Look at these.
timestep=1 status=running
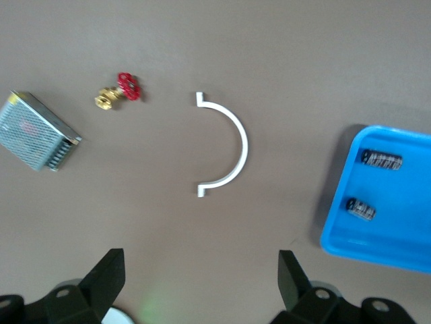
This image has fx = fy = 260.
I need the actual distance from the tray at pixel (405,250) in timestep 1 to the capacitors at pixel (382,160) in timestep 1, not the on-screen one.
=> around 22.2 cm
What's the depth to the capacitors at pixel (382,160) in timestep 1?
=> around 46.8 cm
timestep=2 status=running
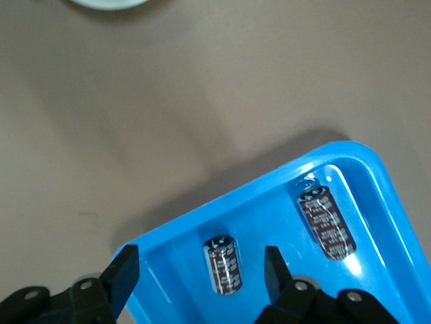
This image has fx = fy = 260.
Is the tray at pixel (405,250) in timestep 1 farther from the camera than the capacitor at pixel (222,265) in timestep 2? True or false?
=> true
